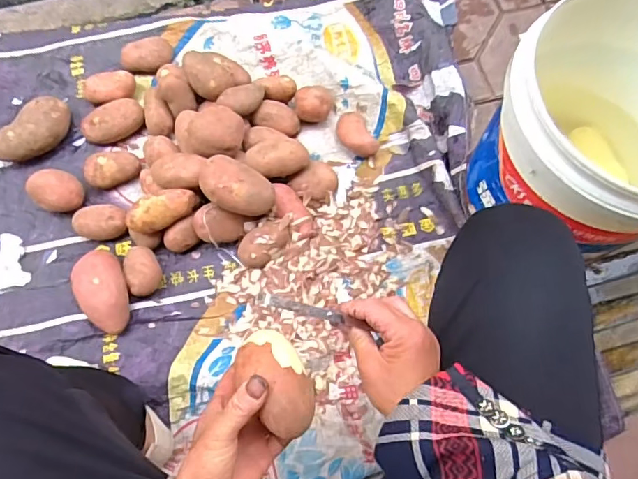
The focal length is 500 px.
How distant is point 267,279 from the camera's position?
842mm

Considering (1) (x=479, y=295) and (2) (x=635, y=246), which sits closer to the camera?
(1) (x=479, y=295)

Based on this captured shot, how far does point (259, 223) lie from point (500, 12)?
70.4cm

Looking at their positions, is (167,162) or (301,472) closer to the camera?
(301,472)

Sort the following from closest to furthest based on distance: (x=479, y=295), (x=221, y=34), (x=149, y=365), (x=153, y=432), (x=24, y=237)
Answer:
(x=479, y=295)
(x=153, y=432)
(x=149, y=365)
(x=24, y=237)
(x=221, y=34)

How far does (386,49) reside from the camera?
39.84 inches

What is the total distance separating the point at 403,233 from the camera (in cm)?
88.6

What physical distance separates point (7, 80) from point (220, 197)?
0.54 meters

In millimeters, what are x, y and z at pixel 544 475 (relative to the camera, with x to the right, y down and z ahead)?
(162, 170, 356)

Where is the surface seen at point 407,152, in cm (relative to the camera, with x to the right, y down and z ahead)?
(16.7, -16.3, 93.1)

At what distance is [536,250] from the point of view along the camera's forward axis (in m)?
0.47

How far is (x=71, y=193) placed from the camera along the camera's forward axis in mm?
854

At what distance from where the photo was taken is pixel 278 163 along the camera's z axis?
836mm

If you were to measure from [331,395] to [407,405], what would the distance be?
15.72 inches

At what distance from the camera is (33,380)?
0.40 meters

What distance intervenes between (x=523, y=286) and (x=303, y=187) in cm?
48.6

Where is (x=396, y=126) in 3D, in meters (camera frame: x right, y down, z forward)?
(0.145, -0.212, 0.932)

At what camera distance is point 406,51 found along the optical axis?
1.00 m

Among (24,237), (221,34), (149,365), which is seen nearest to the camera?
(149,365)

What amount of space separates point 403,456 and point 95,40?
976 millimetres

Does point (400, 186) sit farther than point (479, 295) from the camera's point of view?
Yes

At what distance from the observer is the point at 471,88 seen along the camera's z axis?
98.0 centimetres

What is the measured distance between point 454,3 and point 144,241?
80.3 cm
